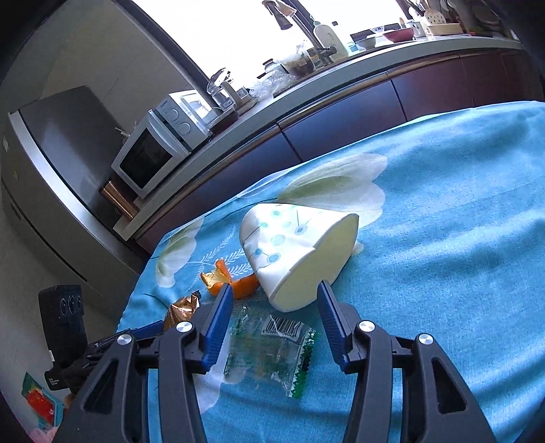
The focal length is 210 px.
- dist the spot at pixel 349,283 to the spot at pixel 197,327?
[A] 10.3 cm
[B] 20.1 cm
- A
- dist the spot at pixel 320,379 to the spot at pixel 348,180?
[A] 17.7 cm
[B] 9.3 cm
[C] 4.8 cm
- A
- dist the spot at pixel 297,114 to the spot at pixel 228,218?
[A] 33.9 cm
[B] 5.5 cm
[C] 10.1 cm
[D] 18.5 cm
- A
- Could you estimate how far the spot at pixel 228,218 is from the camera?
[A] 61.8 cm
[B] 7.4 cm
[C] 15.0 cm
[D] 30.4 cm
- D
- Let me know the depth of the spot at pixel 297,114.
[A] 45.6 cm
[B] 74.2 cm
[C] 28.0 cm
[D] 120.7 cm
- A
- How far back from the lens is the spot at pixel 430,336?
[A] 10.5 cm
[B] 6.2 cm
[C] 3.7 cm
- B
